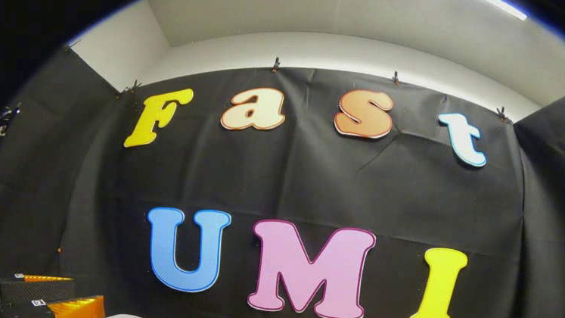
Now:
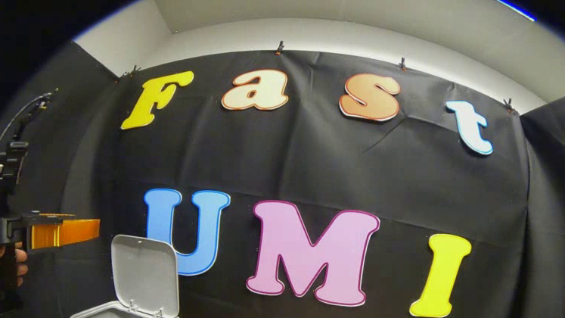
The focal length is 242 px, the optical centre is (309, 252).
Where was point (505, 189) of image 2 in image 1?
[500, 200]
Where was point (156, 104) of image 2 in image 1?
[157, 123]
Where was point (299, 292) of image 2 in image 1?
[299, 308]
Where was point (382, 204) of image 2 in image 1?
[378, 221]
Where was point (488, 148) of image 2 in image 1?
[482, 160]
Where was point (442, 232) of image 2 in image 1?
[438, 246]
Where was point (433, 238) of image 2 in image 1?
[428, 252]
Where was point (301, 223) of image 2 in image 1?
[299, 242]
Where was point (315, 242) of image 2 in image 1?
[313, 260]
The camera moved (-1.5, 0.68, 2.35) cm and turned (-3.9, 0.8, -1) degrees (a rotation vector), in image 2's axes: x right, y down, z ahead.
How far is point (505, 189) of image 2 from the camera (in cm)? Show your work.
Same point in image 1: (500, 200)
Lens distortion: too large to triangulate
Depth ≈ 63.0 cm
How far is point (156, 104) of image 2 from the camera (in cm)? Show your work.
Same point in image 1: (157, 123)
Lens distortion: too large to triangulate
Depth ≈ 65.3 cm
